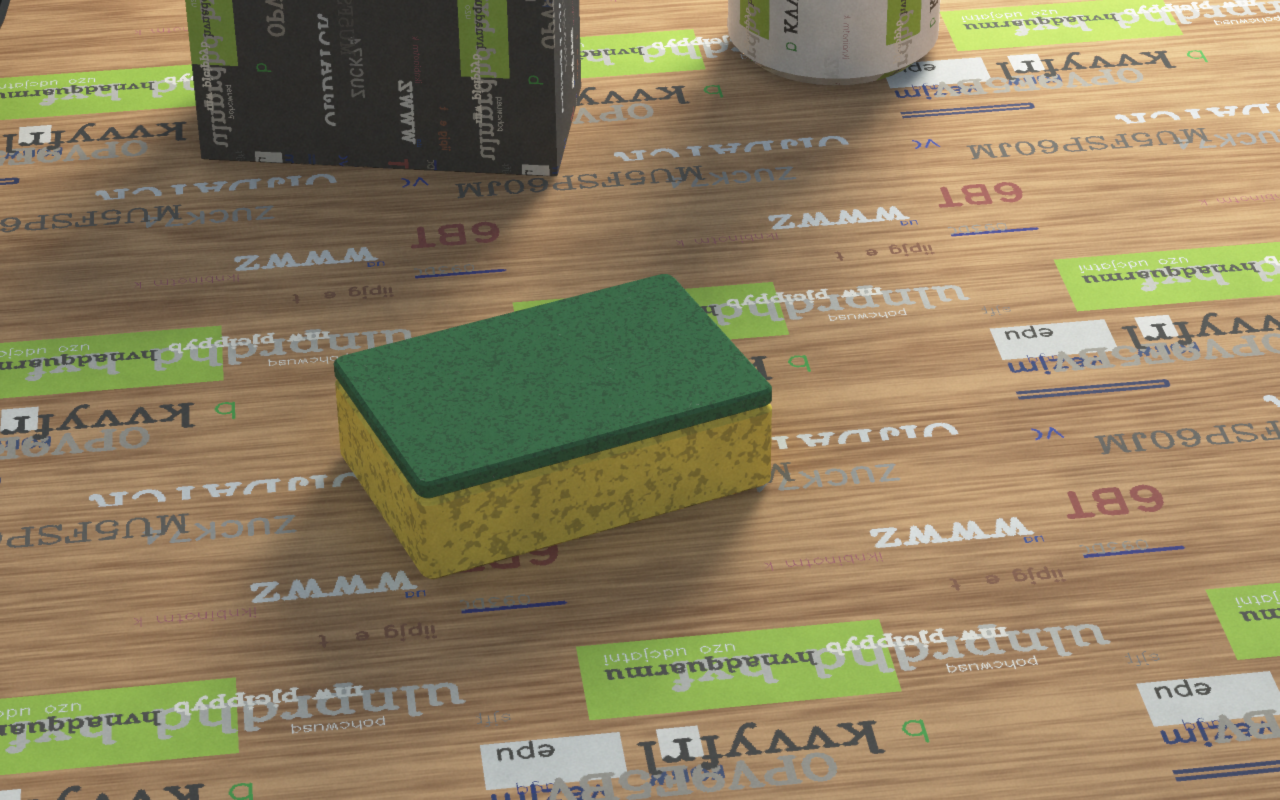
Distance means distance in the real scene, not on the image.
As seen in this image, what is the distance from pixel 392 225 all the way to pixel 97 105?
0.142 metres

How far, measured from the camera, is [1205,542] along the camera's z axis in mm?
920

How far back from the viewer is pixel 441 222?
1074 mm

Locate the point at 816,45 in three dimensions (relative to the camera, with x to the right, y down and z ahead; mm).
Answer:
(64, -128, 1137)

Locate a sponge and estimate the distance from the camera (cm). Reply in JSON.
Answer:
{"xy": [552, 423], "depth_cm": 91.1}

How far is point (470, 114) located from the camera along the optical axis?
42.83 inches

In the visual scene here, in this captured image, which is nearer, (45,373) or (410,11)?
(45,373)

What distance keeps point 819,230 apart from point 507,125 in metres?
0.115

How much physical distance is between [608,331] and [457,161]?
0.170 m

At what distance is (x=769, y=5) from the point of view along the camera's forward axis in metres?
1.137

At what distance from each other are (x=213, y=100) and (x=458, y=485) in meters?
0.260

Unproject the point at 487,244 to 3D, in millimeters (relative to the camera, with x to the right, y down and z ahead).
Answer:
(-52, -53, 1062)

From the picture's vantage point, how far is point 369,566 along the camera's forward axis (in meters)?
0.914

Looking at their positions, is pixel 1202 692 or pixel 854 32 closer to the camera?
pixel 1202 692

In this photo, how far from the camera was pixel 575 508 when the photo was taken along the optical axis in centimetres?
91.5

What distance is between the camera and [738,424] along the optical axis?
0.926 m

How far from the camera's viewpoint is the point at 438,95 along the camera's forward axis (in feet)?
3.560
